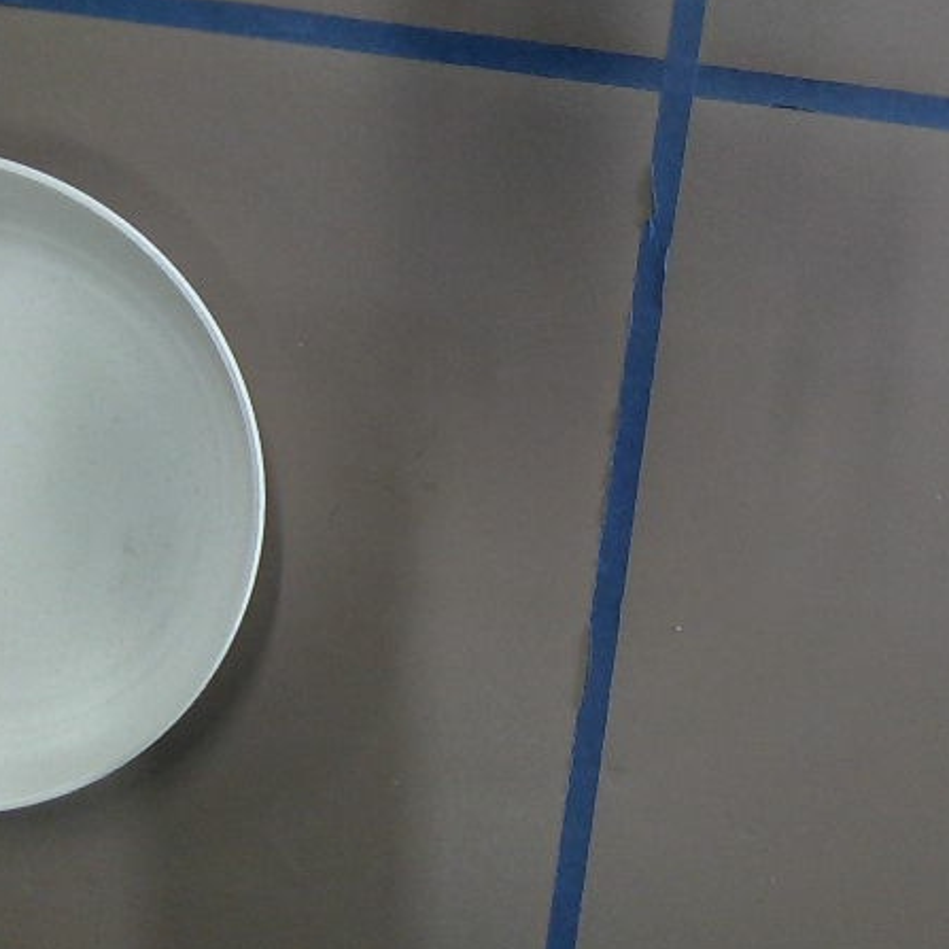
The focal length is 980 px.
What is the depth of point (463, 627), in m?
0.329
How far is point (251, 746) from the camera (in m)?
0.334
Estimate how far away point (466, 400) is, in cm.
32.1
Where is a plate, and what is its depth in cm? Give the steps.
Location: (35, 482)
Endpoints: (76, 190), (76, 790)
Span in pixels = 790 − 190 = 600 px
True span ≈ 18.8 cm
Depth = focal length × true span / span in pixels = 980 × 18.8 / 600 = 30.7 cm
